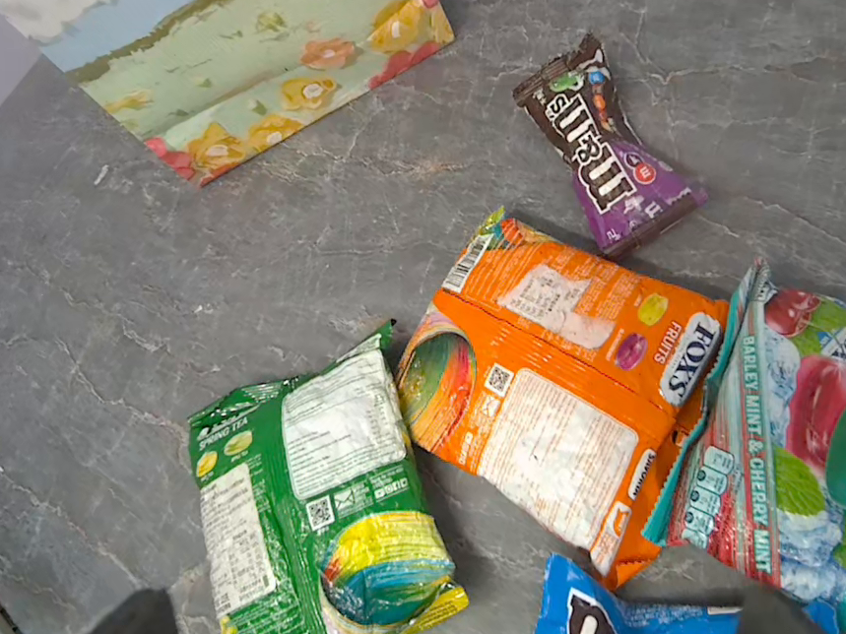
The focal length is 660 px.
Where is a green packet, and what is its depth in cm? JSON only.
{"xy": [328, 559], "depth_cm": 30.7}
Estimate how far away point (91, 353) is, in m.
0.443
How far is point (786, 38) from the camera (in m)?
0.387
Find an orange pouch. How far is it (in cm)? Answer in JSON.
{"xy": [557, 358], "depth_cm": 31.1}
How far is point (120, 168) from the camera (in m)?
0.507
